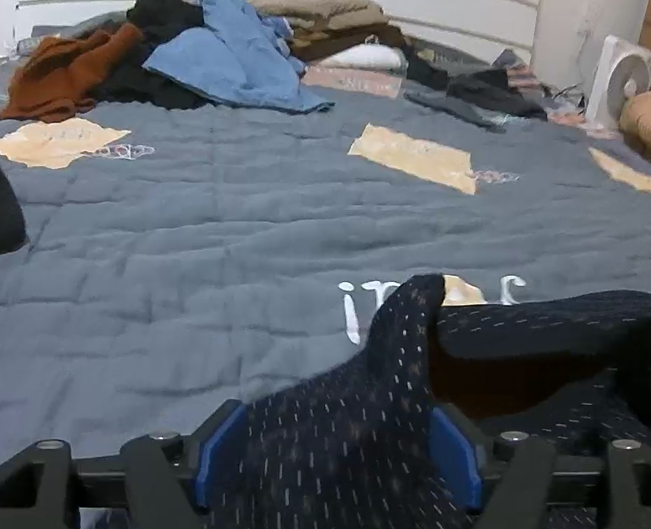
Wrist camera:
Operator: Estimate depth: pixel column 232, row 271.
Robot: Pixel column 232, row 271 appears at a camera distance of 0.437 m.
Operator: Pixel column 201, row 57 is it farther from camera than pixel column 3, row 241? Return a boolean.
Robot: True
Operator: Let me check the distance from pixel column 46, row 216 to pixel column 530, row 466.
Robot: The distance from pixel column 46, row 216 to pixel column 530, row 466 is 0.502 m.
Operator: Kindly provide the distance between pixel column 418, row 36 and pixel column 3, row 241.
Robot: In the real scene, pixel column 418, row 36 and pixel column 3, row 241 are separated by 1.482 m, point to point.
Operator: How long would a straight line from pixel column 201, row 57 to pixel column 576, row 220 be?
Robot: The segment joining pixel column 201, row 57 and pixel column 576, row 220 has a length of 0.688 m.
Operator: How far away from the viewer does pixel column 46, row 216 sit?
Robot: The camera is separated from pixel column 46, row 216 by 0.465 m.
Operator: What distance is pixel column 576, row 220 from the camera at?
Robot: The estimated depth of pixel column 576, row 220 from the camera is 0.658 m.
